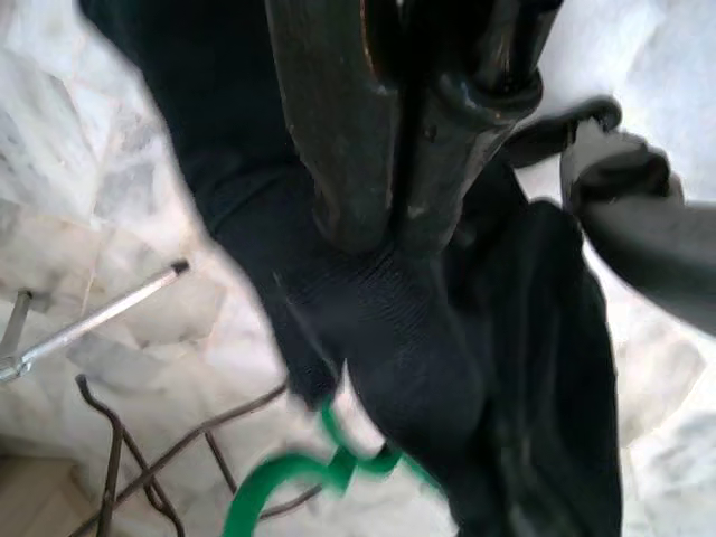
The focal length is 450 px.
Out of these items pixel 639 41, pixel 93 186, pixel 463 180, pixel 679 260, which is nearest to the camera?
pixel 463 180

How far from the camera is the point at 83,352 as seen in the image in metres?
1.15

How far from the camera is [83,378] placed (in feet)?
3.86

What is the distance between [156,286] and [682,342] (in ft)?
3.53

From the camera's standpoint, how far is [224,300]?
100.0 cm

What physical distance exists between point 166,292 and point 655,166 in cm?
94.8

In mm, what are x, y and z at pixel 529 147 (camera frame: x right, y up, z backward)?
(276, 213, -716)

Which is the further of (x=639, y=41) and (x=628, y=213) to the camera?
(x=639, y=41)

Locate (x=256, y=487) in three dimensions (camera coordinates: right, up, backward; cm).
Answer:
(-2.6, -5.3, -11.3)

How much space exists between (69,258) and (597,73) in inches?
43.58

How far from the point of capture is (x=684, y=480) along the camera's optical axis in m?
1.08

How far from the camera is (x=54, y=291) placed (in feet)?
3.47

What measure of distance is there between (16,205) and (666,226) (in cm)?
116.3

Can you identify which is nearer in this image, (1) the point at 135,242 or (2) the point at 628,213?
(2) the point at 628,213

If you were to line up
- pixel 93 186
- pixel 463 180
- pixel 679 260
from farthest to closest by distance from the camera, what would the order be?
pixel 93 186 > pixel 679 260 > pixel 463 180

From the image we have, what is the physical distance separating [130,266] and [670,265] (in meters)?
1.00

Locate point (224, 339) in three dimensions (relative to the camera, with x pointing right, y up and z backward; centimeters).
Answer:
(-31.9, -14.3, -105.7)

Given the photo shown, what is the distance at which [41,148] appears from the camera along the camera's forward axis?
886 mm

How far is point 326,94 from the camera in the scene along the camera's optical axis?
5.7 cm

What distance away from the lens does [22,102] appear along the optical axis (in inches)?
33.36

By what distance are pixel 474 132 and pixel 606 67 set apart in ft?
2.51

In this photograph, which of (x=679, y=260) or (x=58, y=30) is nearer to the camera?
(x=679, y=260)

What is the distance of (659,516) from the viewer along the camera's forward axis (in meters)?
1.16
